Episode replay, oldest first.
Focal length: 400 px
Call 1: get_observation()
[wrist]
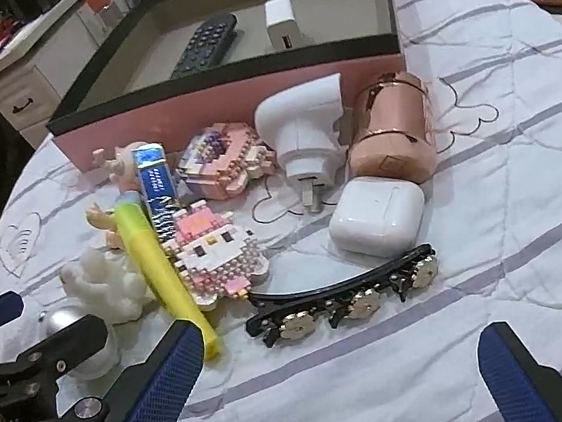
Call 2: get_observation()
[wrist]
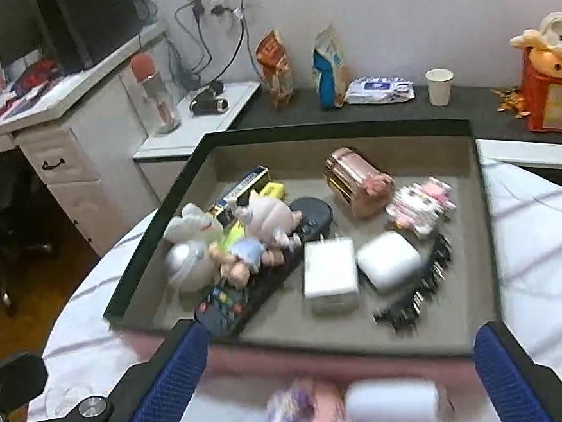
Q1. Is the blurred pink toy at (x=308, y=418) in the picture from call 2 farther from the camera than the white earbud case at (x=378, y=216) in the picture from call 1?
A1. yes

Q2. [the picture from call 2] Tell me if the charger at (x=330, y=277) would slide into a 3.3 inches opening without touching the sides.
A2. yes

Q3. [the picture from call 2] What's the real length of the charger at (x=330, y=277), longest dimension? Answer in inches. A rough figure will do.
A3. 2

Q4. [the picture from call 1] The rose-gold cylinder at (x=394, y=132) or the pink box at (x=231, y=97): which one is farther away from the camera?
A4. pink box

